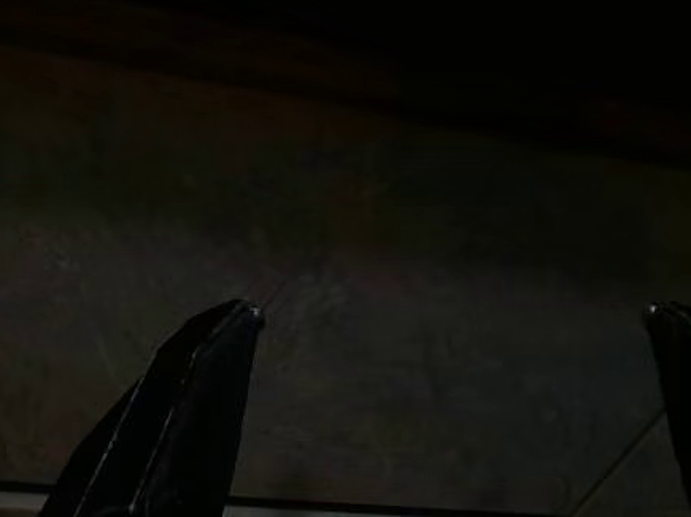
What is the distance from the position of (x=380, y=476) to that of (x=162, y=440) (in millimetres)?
191

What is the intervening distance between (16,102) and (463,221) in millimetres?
108

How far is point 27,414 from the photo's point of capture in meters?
0.224

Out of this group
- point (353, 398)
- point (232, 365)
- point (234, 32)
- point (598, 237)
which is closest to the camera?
point (232, 365)

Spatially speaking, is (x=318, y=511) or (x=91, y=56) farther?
(x=318, y=511)

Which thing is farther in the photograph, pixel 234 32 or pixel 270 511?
pixel 270 511

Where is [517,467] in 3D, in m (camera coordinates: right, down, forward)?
(0.067, 0.082, 0.249)

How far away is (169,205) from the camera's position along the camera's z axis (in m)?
0.166

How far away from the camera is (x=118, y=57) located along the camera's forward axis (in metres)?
0.139

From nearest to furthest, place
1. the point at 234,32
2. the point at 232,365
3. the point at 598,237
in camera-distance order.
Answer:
the point at 232,365 → the point at 234,32 → the point at 598,237

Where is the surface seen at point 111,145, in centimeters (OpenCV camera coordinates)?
(-5.4, -2.7, 15.5)

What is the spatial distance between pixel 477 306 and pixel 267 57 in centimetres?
9.5

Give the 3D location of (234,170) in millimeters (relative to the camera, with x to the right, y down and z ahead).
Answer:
(-27, -22, 159)

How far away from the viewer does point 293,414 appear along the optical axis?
0.736ft

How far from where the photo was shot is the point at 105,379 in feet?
0.696

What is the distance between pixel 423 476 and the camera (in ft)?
0.825

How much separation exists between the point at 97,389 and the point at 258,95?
12.1cm

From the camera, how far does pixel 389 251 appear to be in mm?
175

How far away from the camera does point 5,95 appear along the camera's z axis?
0.146m

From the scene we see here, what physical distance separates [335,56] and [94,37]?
1.95 inches

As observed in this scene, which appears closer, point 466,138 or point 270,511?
point 466,138

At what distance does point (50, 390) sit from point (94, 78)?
0.116m

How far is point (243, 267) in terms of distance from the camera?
0.591 feet
